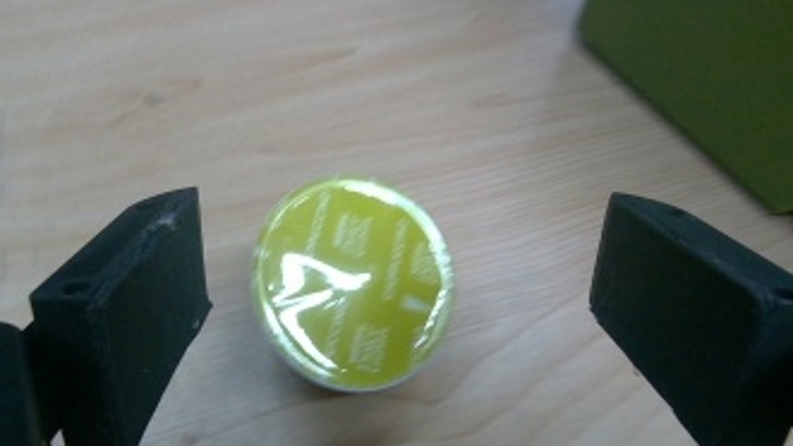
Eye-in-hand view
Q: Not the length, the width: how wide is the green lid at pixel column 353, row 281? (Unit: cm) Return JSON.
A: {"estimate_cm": 4.9}
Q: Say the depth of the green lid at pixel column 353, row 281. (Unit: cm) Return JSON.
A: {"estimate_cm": 12.9}
